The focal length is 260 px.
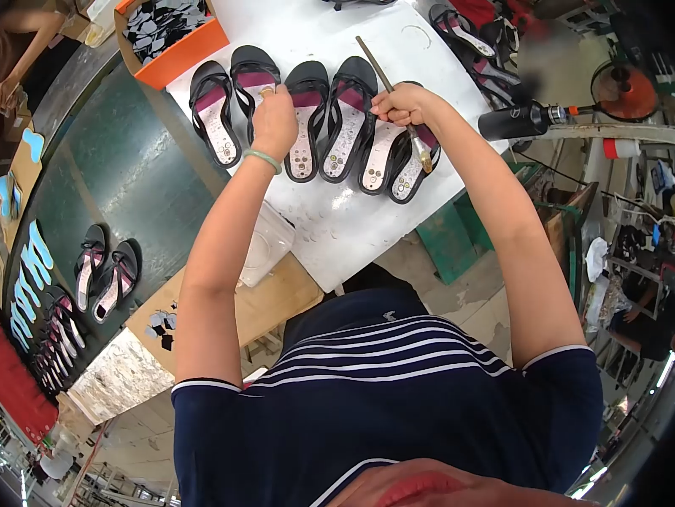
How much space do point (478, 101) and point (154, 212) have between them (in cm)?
82.9

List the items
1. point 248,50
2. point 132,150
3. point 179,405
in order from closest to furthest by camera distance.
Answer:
1. point 179,405
2. point 248,50
3. point 132,150

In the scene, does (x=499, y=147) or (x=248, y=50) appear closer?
(x=248, y=50)

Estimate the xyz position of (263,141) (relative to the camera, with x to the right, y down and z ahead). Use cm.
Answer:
(-10.0, -15.3, 31.9)

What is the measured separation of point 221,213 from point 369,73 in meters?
0.382

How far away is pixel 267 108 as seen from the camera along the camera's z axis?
325 mm

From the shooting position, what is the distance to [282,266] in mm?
531

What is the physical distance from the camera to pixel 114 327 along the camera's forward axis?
1.743 feet

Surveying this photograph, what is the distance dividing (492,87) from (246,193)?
644mm

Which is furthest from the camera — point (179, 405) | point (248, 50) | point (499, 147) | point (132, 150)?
point (499, 147)

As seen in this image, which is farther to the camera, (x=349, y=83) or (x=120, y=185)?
(x=120, y=185)

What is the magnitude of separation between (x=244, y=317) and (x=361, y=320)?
293 mm

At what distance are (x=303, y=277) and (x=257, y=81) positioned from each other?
0.419 meters

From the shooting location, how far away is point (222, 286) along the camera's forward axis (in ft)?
0.956

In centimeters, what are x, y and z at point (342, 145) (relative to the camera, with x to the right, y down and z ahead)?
(1.2, -19.0, 42.9)

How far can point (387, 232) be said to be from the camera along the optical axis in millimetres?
544

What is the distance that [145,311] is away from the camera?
516 mm

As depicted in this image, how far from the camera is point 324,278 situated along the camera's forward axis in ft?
1.801

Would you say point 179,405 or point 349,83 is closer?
point 179,405

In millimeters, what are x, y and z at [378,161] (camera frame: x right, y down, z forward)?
(77, -167, 450)

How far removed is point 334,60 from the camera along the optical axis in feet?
1.393

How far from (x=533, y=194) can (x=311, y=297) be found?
3.260ft

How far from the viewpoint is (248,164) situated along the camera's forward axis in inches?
12.09
